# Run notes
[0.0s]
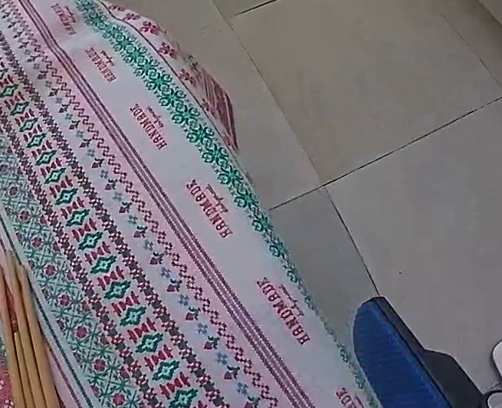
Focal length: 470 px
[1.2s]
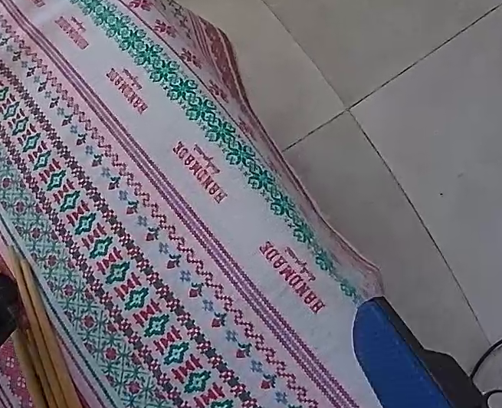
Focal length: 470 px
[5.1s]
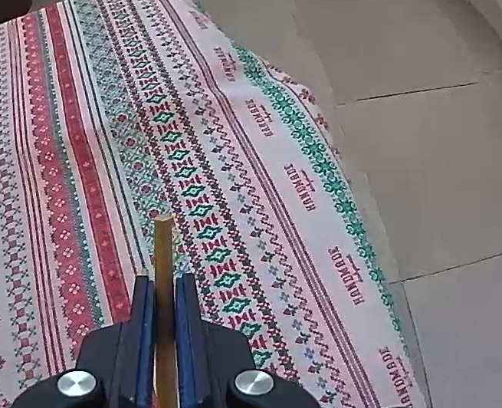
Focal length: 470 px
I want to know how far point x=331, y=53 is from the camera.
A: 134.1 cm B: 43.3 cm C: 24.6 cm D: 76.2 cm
D

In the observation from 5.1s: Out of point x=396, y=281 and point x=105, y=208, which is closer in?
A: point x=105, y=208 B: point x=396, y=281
A

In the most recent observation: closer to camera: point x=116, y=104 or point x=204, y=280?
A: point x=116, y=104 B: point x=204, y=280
B

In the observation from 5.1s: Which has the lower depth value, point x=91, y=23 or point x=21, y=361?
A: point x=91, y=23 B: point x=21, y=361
B

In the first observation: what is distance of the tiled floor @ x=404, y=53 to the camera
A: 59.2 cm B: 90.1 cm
A

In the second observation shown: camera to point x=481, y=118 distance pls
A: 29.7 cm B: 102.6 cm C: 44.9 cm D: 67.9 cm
C

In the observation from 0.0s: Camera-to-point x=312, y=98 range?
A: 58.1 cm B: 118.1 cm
A

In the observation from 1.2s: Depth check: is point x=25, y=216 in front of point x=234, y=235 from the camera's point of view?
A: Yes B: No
B

